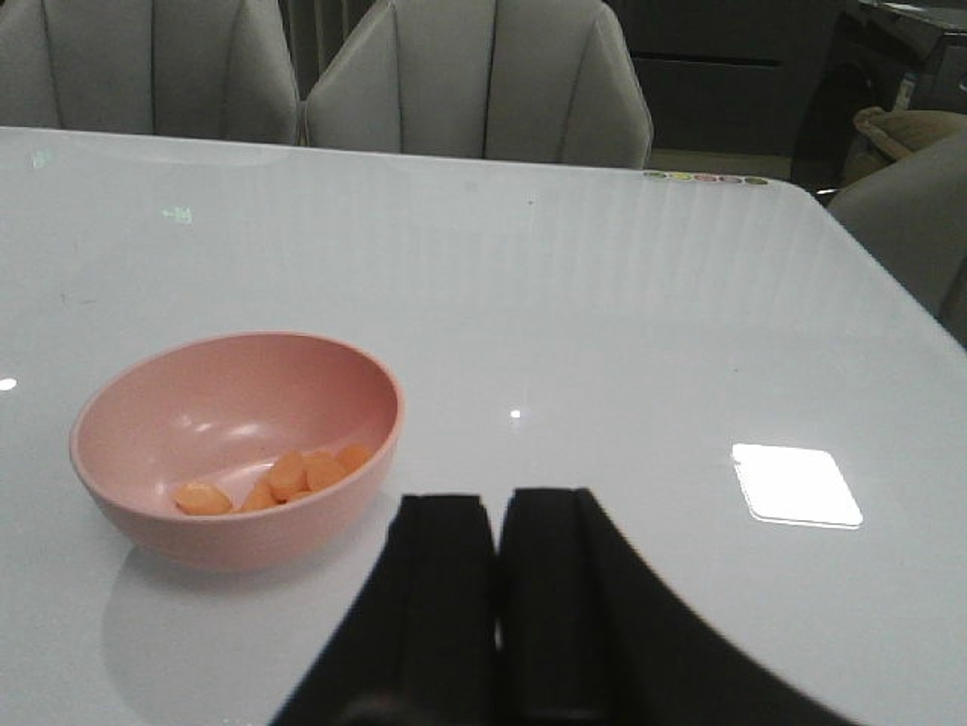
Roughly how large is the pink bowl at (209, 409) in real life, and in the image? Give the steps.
True size ≈ 12.4 cm
Edge pixels: (71, 451), (393, 451)
Size in the image = 393 − 71 = 322 px
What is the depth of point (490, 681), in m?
0.070
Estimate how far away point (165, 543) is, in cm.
27.5
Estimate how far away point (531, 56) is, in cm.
106.8
